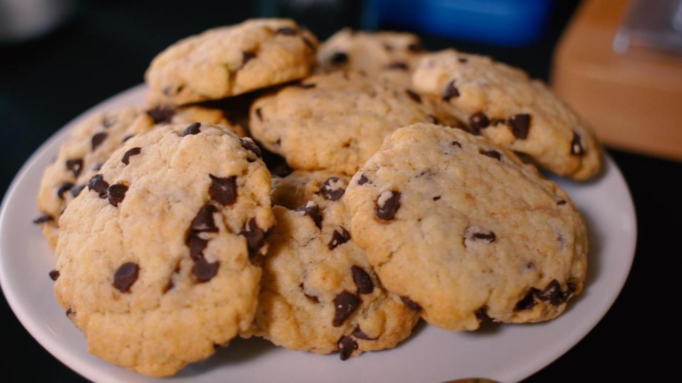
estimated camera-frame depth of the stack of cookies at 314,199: 0.267 m
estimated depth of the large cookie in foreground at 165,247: 0.236 m
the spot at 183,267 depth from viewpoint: 0.234 m
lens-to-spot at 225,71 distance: 0.293 m
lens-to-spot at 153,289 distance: 0.233 m
